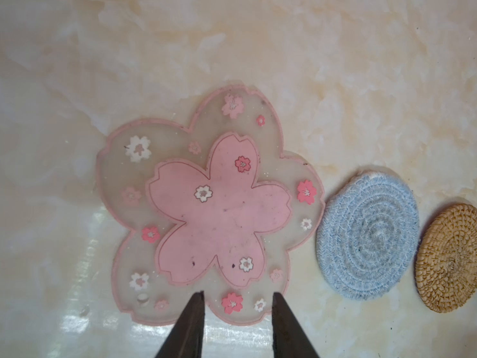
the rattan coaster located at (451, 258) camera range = 220 millimetres
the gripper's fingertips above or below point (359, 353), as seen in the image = Above
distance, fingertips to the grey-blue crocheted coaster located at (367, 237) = 139 millimetres
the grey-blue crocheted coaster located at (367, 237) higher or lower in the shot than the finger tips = Higher
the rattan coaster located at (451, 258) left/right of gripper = Right
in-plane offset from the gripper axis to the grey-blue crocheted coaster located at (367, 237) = Right: 108 millimetres; down: 35 millimetres
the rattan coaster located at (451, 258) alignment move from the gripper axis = Right: 217 millimetres; down: 78 millimetres
